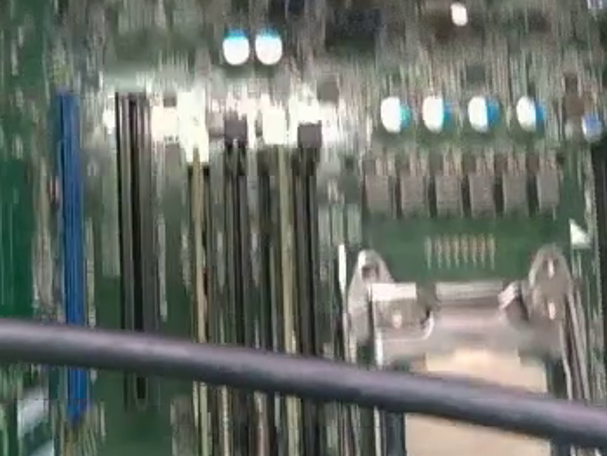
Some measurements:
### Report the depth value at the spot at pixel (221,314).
19.7 centimeters

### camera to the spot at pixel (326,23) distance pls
21.2 centimeters

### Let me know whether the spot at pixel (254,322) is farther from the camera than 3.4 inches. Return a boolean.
True

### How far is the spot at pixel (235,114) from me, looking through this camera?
20.6 centimeters

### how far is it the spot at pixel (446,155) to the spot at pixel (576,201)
4.4 centimeters

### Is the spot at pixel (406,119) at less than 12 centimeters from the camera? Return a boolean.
False

